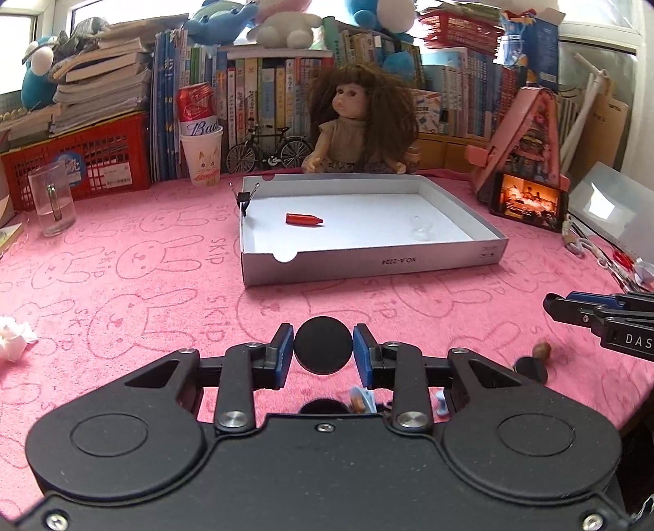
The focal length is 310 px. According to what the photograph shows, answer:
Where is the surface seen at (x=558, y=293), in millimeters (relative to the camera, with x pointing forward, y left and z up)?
(289, -284, -44)

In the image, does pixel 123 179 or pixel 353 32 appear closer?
pixel 123 179

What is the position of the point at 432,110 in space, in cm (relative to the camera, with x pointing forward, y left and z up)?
(59.4, -23.8, 32.9)

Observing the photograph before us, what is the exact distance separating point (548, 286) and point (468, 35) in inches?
24.80

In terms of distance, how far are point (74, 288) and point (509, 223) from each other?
0.632 m

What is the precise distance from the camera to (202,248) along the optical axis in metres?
0.327

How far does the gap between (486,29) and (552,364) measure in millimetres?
776

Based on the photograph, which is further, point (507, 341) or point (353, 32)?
point (353, 32)

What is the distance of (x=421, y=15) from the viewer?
0.574m

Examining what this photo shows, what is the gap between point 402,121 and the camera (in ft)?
1.556

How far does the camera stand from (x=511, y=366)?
0.672 feet

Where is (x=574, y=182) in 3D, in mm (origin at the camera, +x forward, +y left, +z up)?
(625, -702, 210)

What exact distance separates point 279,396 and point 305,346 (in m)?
0.053

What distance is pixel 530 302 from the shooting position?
274 mm

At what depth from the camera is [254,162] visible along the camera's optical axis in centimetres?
55.7

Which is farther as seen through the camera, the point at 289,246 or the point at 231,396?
the point at 289,246

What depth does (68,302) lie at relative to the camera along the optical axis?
22.4cm

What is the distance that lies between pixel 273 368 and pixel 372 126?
1.547 ft

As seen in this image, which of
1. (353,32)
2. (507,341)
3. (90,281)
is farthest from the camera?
(353,32)

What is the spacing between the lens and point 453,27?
1.728 feet

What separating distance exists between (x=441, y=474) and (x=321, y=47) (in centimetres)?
68.9

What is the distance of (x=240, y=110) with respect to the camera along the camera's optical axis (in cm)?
53.7

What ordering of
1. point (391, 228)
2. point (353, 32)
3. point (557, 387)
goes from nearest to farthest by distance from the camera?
point (557, 387) < point (391, 228) < point (353, 32)
